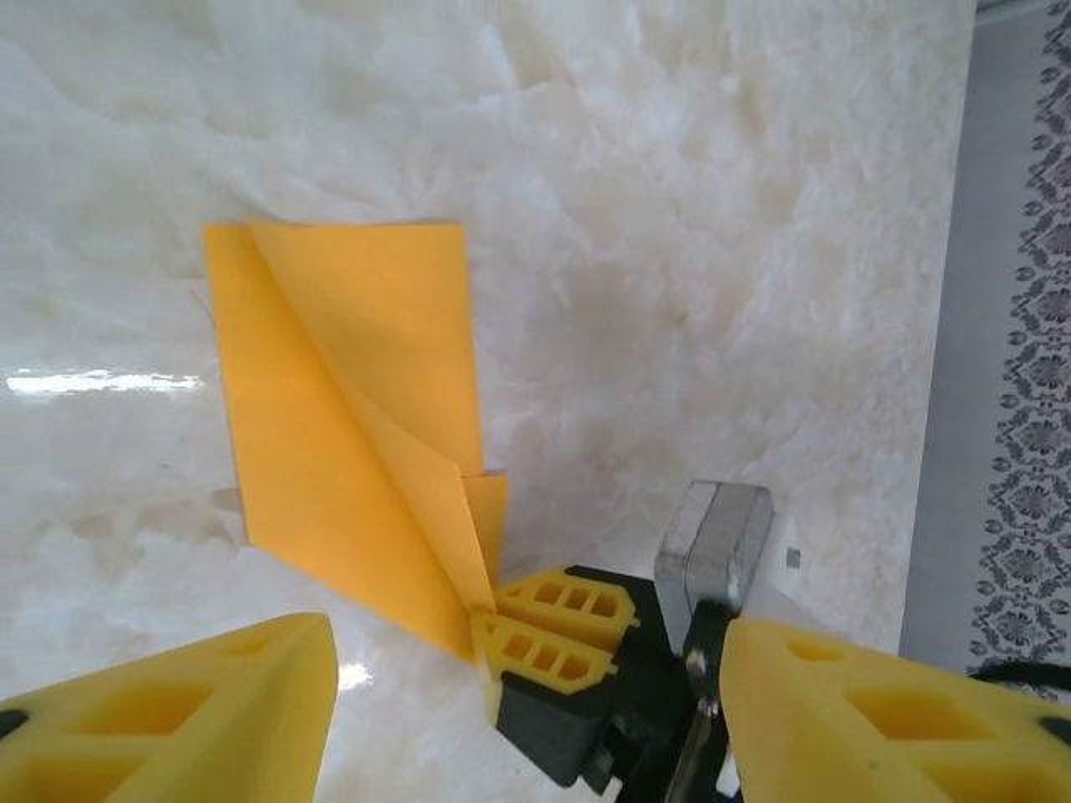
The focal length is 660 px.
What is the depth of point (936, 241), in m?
0.567
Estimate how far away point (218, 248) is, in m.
0.194
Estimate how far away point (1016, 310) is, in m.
0.603
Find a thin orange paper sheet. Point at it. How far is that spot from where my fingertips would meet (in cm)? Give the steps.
Where the fingertips would meet: at (530, 647), depth ≈ 9.4 cm
Thin orange paper sheet: at (343, 322), depth ≈ 22.2 cm
Ahead = object depth − fingertip depth = 22.2 − 9.4 = 12.8 cm
Right of the fingertips ≈ -6.2 cm
Down from the fingertips ≈ -6.3 cm
Total distance = √(ahead² + right² + down²) = √(12.8² + (-6.2)² + (-6.3)²) = 15.6 cm
